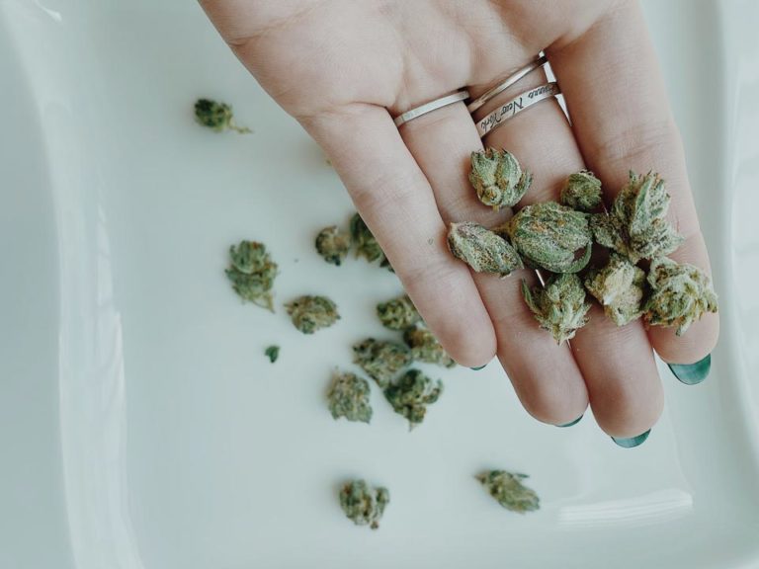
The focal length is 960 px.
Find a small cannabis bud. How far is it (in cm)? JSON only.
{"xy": [638, 220], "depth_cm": 18.3}
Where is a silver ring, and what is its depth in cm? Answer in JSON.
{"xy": [516, 107], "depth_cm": 20.4}
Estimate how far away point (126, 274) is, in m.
0.246
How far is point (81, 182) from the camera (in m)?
0.242
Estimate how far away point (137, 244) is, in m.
0.246
